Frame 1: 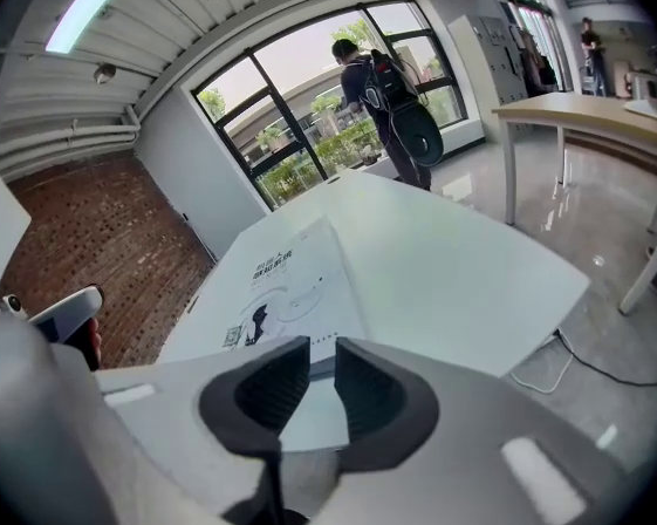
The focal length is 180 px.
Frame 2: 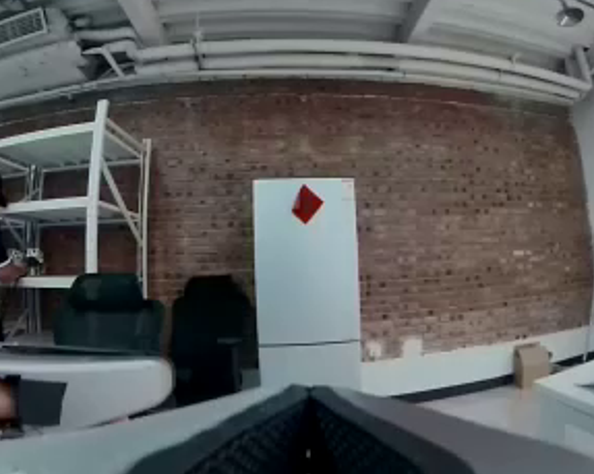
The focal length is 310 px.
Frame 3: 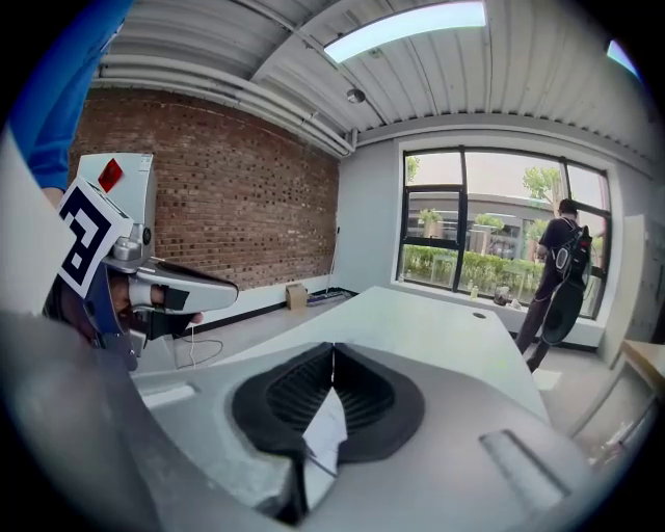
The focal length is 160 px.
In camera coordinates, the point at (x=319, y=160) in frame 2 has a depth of 7.6 ft.
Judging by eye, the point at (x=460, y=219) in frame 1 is 0.7 ft from the camera.
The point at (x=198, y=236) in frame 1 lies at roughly 7.6 ft from the camera.
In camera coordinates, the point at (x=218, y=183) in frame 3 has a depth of 4.4 ft.
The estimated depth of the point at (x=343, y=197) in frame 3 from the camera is 9.1 ft.
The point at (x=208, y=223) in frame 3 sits 4.4 ft from the camera.
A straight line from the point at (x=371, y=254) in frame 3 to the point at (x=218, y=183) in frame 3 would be 7.6 ft long.
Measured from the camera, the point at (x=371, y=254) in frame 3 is 8.4 ft away.
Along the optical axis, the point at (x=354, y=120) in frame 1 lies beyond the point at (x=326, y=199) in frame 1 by 4.9 ft.
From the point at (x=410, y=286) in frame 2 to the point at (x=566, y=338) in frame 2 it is 5.6 ft.
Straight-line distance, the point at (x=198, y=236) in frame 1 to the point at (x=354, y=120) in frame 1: 9.4 ft.
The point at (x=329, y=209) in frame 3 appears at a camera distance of 8.9 ft.
